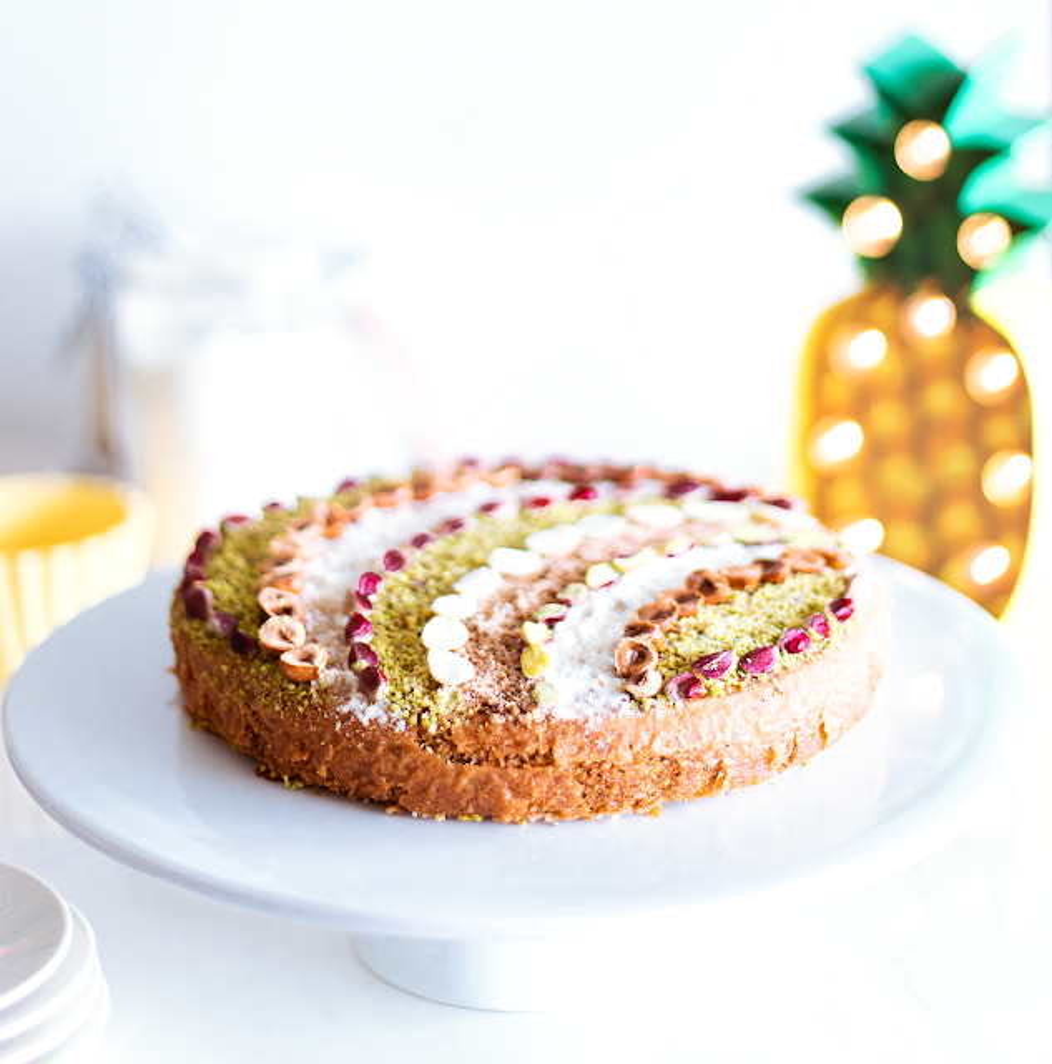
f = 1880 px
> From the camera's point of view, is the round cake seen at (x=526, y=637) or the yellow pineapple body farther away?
the yellow pineapple body
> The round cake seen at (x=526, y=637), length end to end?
around 0.233 m
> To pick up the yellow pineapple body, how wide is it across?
around 0.116 m
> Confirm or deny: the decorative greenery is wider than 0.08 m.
yes
